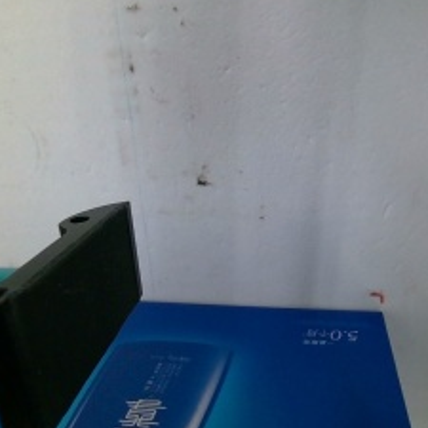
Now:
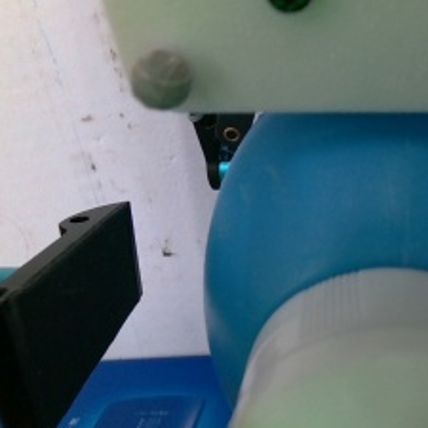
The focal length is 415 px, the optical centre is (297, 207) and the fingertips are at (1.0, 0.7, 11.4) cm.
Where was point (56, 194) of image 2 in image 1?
[82, 96]
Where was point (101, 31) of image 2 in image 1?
out of view
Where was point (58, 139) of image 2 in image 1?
[94, 29]
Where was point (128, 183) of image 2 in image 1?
[170, 93]
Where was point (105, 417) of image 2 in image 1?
[114, 359]
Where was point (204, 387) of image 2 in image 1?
[230, 337]
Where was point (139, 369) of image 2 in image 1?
[152, 313]
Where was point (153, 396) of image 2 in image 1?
[171, 341]
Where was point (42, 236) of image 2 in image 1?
[58, 146]
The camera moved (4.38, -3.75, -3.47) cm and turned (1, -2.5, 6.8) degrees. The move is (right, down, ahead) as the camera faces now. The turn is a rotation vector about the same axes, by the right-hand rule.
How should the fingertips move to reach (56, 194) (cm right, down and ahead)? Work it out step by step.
Match in image 1: (82, 96)
Lens distortion: small
With the camera's turn undone = (82, 96) rotated by (-1, 2.5, -6.8) degrees = (94, 130)
Parallax in y = 130 - 194 = -64 px
Pixels from centre = 130 - 207 = -77 px
Depth = (focal length * move down - pixels from centre * move ahead) / parallax = (415 * (-3.75) - (-77) * (-3.47)) / (-64) = (-1556.25 - 267.19) / (-64) = -1823.44 / (-64) = 28.5 cm
Right of the camera: about -16.7 cm
Down from the camera: about -0.9 cm
From the fingertips = (right, down, depth) - fingertips = (-16.7, -0.9, 28.5) - (1.0, 0.7, 11.4) = (-17.7, -1.6, 17.1) cm
Is that point where the fingertips would close? no
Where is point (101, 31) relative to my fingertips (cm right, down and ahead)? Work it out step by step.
Match in image 1: out of view, so can't triangulate
Depth: about 25.0 cm
Right of the camera = (x - centre x) * depth / focal length = (101 - 297) * 25.0 / 415 = -11.8 cm
Down from the camera = (y - centre y) * depth / focal length = (31 - 207) * 25.0 / 415 = -10.6 cm
From the fingertips = (right, down, depth) - fingertips = (-11.8, -10.6, 25.0) - (1.0, 0.7, 11.4) = (-12.8, -11.3, 13.6) cm
Is that point where the fingertips would close? no
